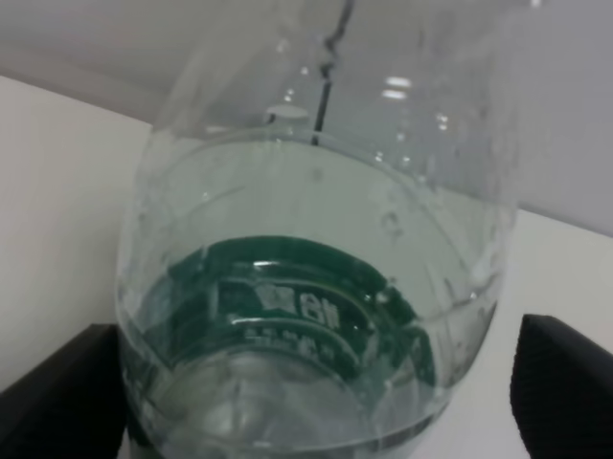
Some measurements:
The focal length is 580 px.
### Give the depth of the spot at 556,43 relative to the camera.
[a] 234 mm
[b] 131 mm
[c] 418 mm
a

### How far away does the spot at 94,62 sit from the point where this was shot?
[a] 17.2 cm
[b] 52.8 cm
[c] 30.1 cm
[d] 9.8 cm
c

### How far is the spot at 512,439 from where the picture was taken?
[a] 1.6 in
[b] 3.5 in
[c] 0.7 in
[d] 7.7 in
d

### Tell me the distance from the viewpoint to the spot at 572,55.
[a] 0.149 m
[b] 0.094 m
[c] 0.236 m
c

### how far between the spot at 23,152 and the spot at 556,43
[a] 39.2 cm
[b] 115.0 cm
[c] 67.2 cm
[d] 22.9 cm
d

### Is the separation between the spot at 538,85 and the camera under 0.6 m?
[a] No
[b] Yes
b

